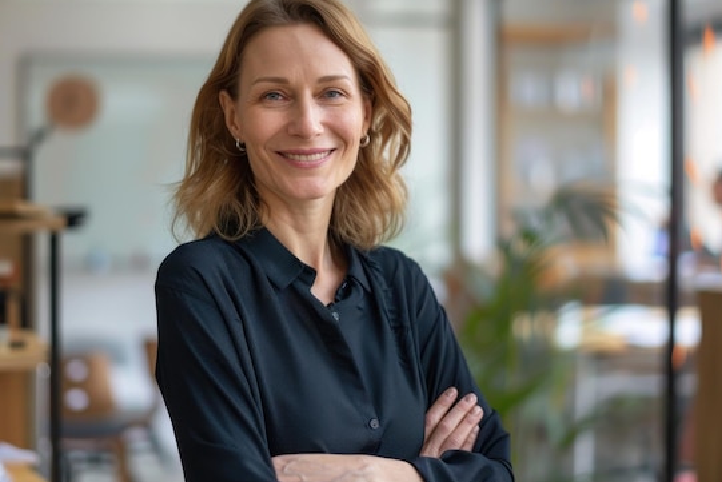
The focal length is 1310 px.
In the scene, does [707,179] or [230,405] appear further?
[707,179]

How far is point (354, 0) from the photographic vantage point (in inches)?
253

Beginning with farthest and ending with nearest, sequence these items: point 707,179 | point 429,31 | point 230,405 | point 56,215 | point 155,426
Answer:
point 155,426 > point 429,31 > point 707,179 > point 56,215 > point 230,405

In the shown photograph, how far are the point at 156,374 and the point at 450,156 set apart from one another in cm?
472

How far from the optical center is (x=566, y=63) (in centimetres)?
544

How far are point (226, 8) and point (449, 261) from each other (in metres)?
2.74

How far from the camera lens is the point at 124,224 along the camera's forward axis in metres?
7.95

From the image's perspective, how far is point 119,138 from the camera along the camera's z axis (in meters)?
8.12

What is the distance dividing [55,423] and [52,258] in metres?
0.40

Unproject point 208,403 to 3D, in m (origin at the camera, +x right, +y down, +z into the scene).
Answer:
(-0.19, 0.20, 1.61)

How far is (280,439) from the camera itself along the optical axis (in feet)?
5.50

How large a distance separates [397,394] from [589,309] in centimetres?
337

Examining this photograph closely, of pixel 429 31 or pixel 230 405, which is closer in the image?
pixel 230 405

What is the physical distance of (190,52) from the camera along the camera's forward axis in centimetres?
826

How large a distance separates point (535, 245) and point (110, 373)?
3.01 metres

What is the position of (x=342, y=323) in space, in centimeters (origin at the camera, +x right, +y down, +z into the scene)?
(-3, 11, 176)

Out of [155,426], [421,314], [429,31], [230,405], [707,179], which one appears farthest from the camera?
[155,426]

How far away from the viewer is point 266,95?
5.62ft

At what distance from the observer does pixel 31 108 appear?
8048 mm

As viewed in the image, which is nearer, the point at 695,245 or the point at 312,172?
the point at 312,172

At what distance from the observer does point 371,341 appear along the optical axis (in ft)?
5.87

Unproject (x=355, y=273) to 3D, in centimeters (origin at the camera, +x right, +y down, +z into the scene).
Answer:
(-1, 4, 183)

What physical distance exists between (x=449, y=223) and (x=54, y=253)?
336 cm
